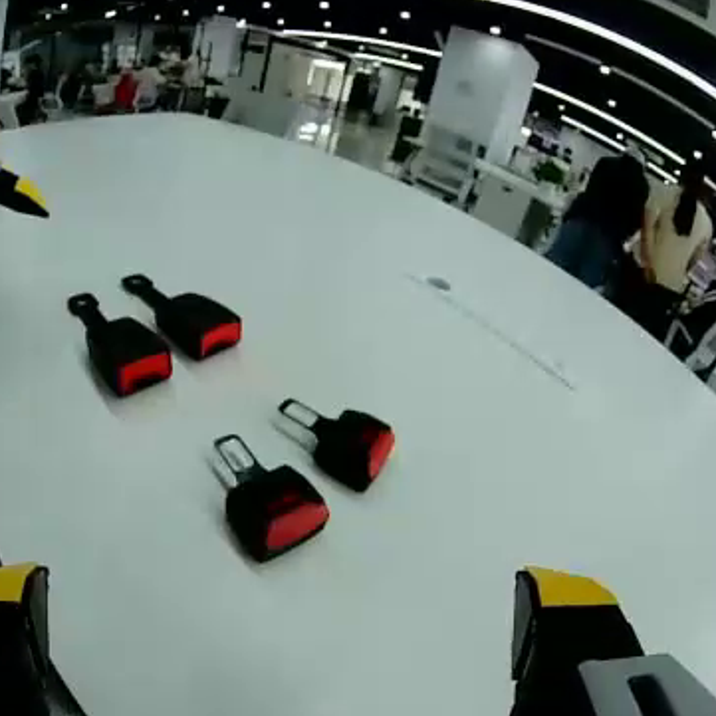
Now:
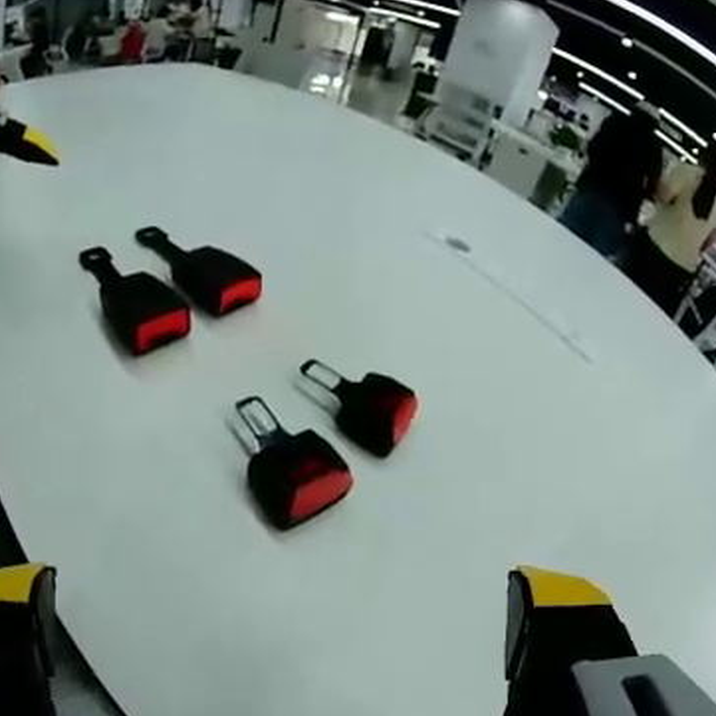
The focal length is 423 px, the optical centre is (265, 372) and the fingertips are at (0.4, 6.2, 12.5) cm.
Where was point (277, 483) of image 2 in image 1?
[254, 517]
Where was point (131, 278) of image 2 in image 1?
[117, 323]
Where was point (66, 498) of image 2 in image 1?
[51, 531]
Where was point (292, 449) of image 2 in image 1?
[268, 483]
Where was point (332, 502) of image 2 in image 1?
[309, 535]
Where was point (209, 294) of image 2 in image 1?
[190, 338]
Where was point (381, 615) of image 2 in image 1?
[359, 644]
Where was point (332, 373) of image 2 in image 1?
[309, 412]
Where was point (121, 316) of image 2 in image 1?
[106, 359]
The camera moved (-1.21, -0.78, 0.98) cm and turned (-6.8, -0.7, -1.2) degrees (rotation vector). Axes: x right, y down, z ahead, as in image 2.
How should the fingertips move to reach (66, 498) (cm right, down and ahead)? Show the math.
Match in image 1: (51, 531)
Lens distortion: too large to triangulate
Depth ≈ 22.6 cm
Right of the camera ≈ -11.9 cm
Down from the camera ≈ 7.6 cm
Offset = (right, down, depth) - fingertips = (-11.9, 7.6, 22.6) - (0.4, 6.2, 12.5) = (-12.3, 1.4, 10.1) cm
Would closing now pinch that exact spot? no
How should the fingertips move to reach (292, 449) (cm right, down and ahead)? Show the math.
Match in image 1: (268, 483)
Lens distortion: small
Without the rotation = (268, 483) rotated by (6.8, 0.7, 1.2) degrees = (271, 431)
Parallax in x = 271 - 292 = -21 px
Pixels from centre = 271 - 265 = 6 px
Depth = (focal length * move right - pixels from centre * move ahead) / parallax = (423 * (-1.21) - 6 * 0.98) / (-21) = (-511.83 - 5.88) / (-21) = -517.71 / (-21) = 24.7 cm
Right of the camera = (x - centre x) * depth / focal length = (292 - 265) * 24.7 / 423 = 1.6 cm
Down from the camera = (y - centre y) * depth / focal length = (449 - 372) * 24.7 / 423 = 4.5 cm
Offset = (right, down, depth) - fingertips = (1.6, 4.5, 24.7) - (0.4, 6.2, 12.5) = (1.2, -1.7, 12.2) cm
Would closing now pinch that exact spot? no
